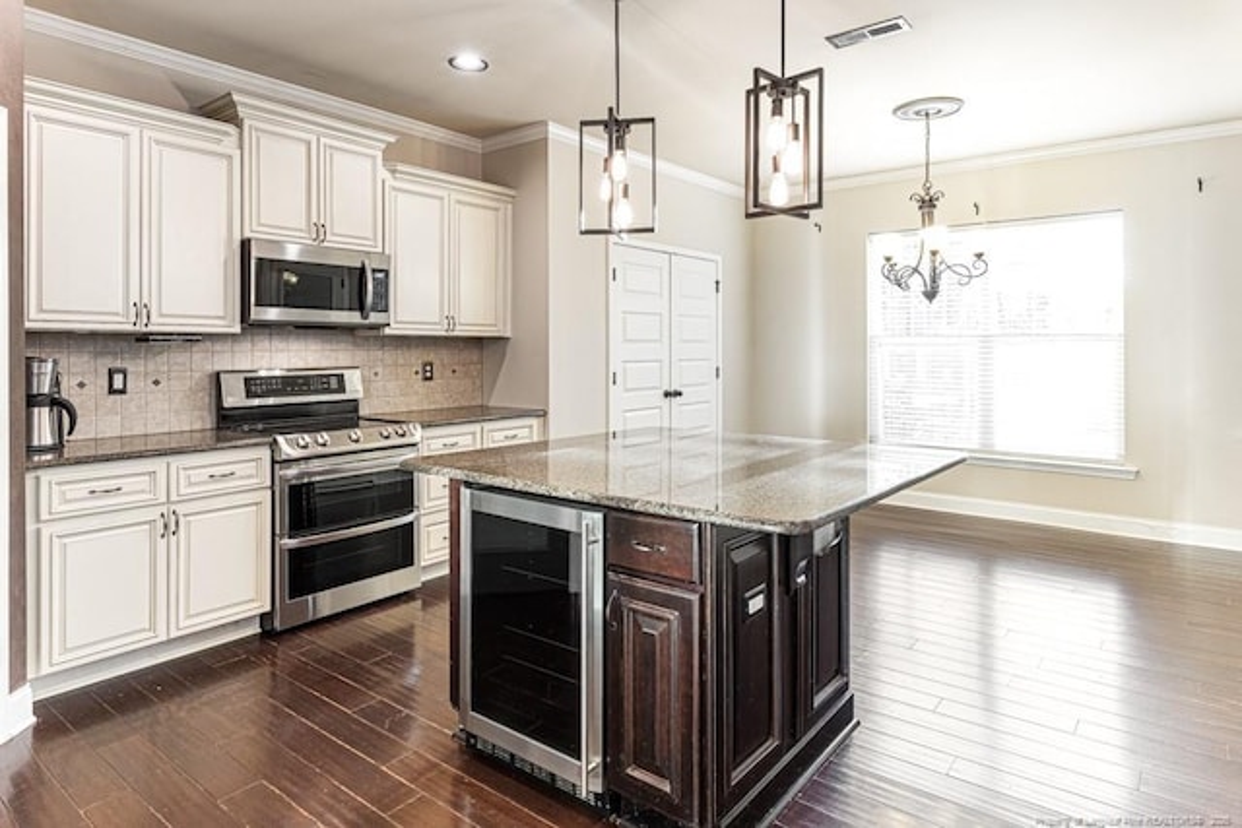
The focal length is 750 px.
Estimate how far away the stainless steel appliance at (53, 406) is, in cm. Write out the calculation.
Edges: (48, 357), (51, 451)
Actual size ≈ 37.9 cm
Size in the image = √((51 - 48)² + (451 - 357)²) = 94 px
Distance from the camera = focal length × actual size / size in the image = 750 × 37.9 / 94 = 302.4 cm
